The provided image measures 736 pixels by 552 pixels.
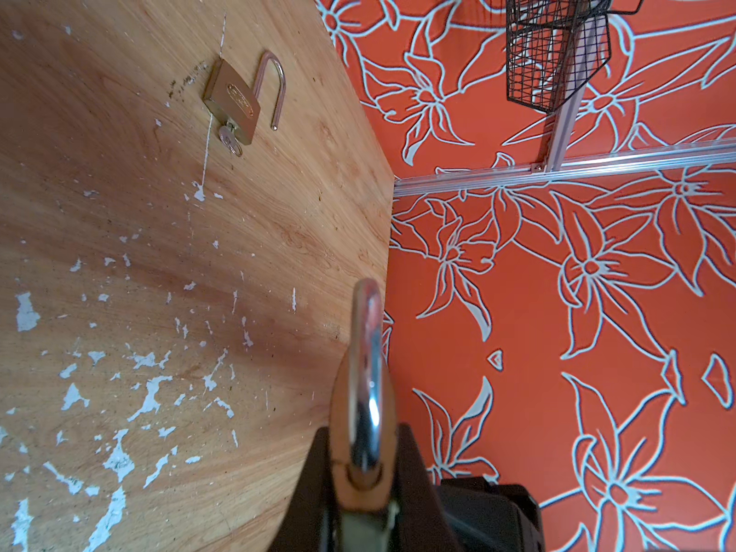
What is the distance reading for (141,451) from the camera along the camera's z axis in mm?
226

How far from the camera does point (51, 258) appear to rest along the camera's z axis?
17.6cm

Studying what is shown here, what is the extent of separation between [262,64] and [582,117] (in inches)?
25.16

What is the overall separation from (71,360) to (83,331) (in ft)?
0.053

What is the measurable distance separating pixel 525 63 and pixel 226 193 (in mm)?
553

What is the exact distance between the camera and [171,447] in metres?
0.248

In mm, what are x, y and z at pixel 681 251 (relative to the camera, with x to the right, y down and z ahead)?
(646, -47, 655)

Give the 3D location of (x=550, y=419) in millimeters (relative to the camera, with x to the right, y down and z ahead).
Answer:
(373, 274, 654)

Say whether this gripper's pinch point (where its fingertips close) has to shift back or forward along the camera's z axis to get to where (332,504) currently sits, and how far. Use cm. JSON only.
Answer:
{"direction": "back", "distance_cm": 2.8}

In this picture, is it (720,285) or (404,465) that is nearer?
(404,465)

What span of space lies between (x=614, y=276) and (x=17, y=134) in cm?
89.5

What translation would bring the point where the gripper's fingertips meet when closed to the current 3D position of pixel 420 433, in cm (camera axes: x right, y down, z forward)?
(12.5, 29.2, 63.7)

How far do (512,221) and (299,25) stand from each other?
62.8cm

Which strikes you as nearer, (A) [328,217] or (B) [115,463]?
(B) [115,463]

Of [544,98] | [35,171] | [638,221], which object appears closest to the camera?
[35,171]

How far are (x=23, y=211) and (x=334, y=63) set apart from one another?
0.482m

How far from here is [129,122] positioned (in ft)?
0.703

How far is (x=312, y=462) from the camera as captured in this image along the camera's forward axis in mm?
74

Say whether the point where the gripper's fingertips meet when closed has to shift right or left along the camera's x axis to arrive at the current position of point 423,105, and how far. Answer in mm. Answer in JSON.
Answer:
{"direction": "right", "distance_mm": 121}

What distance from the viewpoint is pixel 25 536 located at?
169mm

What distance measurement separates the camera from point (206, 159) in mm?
276

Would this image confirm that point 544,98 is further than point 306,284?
Yes

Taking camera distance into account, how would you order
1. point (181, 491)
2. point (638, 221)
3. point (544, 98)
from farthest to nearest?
1. point (638, 221)
2. point (544, 98)
3. point (181, 491)

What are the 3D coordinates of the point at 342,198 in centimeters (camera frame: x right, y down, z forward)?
(-4.4, -12.9, 54.7)

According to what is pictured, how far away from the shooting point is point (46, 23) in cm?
17.1

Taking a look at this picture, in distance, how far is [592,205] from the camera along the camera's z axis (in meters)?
0.739

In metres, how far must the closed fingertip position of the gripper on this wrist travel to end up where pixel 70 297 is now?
0.203
